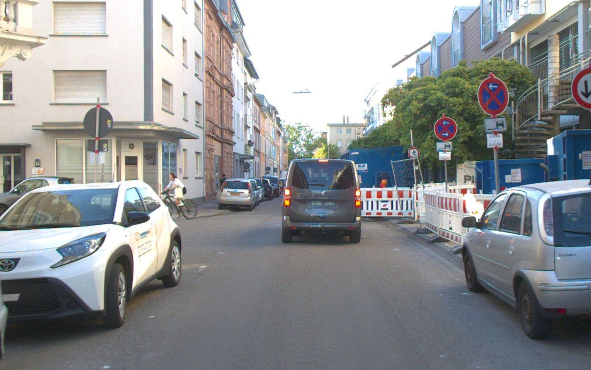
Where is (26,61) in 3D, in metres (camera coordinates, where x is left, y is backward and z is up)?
(5.66, -13.30, 2.49)

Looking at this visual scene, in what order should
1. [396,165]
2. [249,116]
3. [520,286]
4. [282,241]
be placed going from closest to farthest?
[520,286]
[282,241]
[396,165]
[249,116]

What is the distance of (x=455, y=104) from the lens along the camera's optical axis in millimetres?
20384

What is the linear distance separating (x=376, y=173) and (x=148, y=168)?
1031cm

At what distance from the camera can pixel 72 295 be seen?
607cm

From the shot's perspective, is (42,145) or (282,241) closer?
(282,241)

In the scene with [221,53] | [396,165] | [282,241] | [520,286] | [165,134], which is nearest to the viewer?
[520,286]

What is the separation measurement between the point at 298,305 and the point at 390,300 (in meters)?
1.22

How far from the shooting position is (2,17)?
1278 cm

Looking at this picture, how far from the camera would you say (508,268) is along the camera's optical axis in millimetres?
6695

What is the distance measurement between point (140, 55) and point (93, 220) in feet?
66.7

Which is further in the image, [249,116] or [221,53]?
[249,116]

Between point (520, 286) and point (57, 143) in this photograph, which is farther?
point (57, 143)

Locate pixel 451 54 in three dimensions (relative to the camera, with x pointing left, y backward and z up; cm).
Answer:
(-1096, -4266, 871)

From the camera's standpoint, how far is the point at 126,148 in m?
27.1

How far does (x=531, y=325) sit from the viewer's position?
19.6 ft

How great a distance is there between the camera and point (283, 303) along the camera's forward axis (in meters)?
7.45

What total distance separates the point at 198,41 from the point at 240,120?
74.0 ft

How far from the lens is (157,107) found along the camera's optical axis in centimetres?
2700

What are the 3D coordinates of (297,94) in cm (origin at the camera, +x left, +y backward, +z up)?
(-14, -4437, 622)

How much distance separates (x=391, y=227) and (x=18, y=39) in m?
11.9

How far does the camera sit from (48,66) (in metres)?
26.1

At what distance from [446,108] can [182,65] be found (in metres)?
16.0
